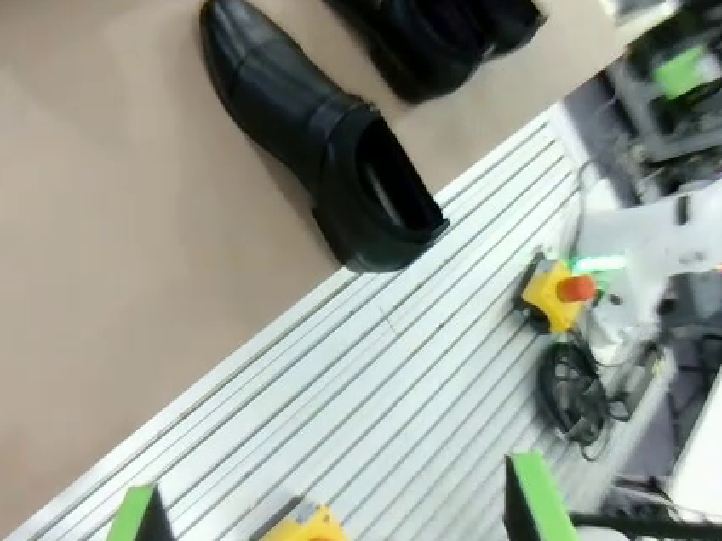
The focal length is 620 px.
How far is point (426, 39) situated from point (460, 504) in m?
0.563

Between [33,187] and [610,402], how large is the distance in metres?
0.875

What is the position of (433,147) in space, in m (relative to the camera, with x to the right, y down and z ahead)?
(0.074, -0.126, 0.620)

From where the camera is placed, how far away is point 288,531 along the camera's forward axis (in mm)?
563

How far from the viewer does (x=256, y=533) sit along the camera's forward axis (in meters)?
0.591

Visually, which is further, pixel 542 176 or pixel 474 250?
pixel 542 176

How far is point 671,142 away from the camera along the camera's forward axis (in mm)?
2408

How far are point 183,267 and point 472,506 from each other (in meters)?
0.529

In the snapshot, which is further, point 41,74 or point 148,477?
point 148,477

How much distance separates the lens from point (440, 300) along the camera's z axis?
0.779 m

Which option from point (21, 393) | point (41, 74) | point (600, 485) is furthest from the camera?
point (600, 485)

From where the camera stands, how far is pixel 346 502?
0.660 m

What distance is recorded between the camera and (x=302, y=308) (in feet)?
2.170

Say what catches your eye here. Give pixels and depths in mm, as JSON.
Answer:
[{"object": "tan tabletop", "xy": [36, 264], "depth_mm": 386}]

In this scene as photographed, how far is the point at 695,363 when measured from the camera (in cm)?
257.0

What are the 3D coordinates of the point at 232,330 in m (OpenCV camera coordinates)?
(-0.099, 0.046, 0.467)

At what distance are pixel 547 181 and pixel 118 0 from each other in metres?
0.705

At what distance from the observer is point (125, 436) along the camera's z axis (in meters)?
0.405
